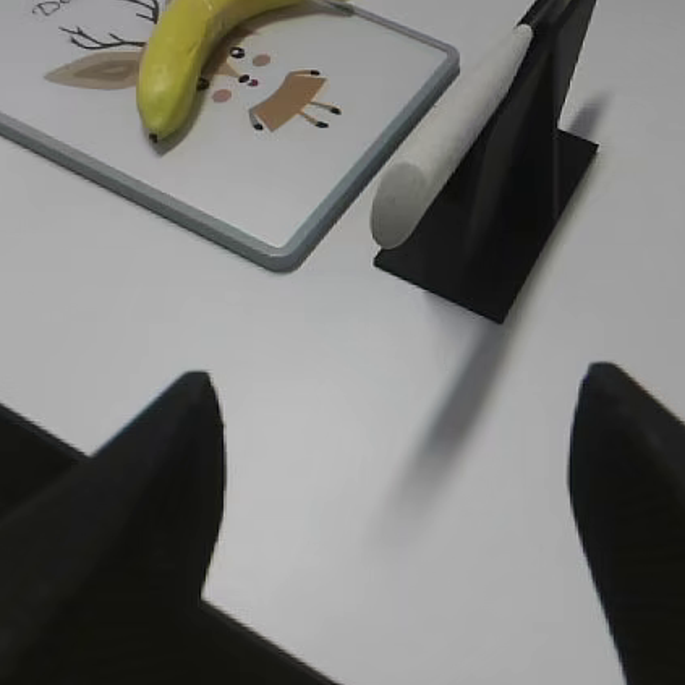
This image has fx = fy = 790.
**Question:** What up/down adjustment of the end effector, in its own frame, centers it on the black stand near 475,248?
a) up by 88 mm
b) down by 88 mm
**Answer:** b

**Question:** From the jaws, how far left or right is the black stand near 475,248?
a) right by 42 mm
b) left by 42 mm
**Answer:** a

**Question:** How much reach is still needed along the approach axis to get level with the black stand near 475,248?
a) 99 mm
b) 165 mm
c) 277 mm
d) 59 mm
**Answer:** c

